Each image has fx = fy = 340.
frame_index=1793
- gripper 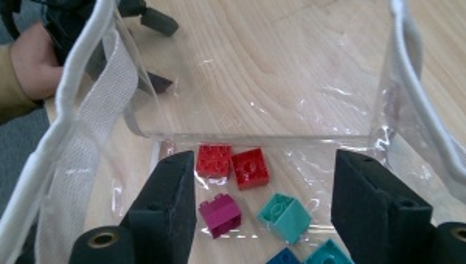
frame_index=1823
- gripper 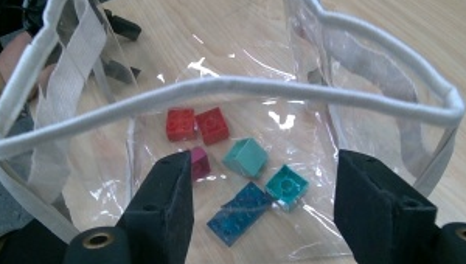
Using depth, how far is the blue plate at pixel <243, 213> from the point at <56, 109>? 7.4 inches.
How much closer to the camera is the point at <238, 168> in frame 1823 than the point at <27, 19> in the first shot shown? 38.9 inches.
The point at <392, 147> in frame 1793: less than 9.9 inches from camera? Nope.
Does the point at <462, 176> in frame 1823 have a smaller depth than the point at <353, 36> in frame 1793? Yep.
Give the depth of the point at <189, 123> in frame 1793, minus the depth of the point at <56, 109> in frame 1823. 4.6 inches.
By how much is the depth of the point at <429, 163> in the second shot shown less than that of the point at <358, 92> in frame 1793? 7.6 inches.
